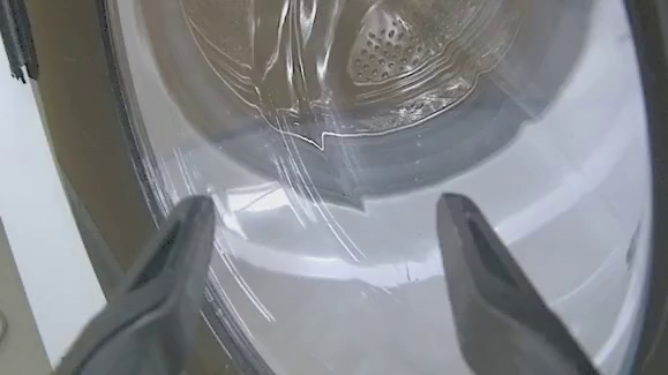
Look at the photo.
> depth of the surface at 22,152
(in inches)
16.9
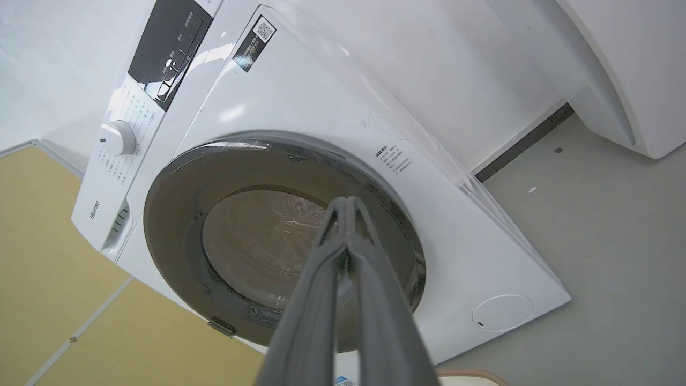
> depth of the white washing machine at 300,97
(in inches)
13.8
